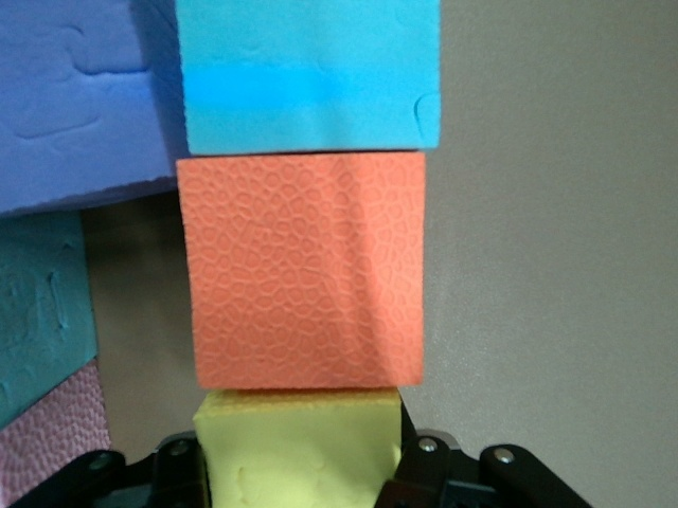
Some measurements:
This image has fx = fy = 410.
Looking at this photo, what's the depth of the point at (356, 377)?
[1] 3 inches [2] 4 inches
Answer:
2
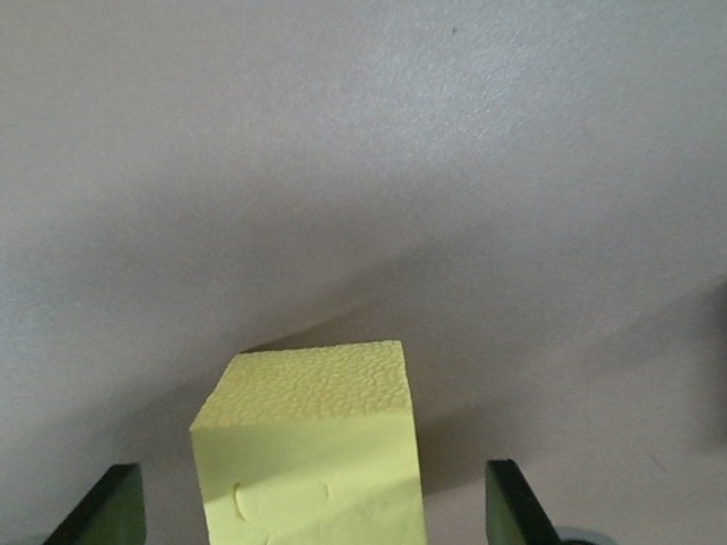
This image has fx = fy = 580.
Looking at this photo, what's the depth of the point at (0, 478)?
[1] 18 inches [2] 8 inches
Answer:
2
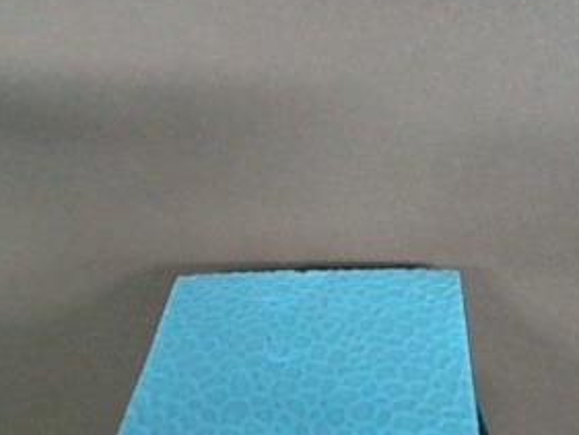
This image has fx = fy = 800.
Looking at this photo, what's the depth of the point at (62, 87)?
[1] 4 inches [2] 3 inches [3] 7 inches [4] 5 inches
Answer:
3
